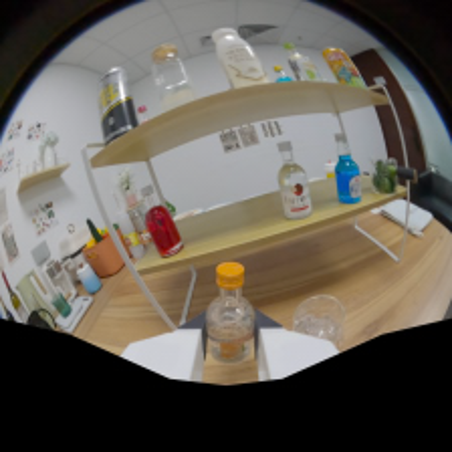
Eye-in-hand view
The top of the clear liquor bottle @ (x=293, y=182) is twenty-five centimetres above the tabletop.
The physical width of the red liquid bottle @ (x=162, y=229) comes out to three centimetres.
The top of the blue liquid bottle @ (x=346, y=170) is twenty-four centimetres above the tabletop.
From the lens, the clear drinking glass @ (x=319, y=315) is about eighteen centimetres away.
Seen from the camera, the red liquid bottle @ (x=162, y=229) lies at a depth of twenty-two centimetres.
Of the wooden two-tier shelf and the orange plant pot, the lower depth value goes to the wooden two-tier shelf.
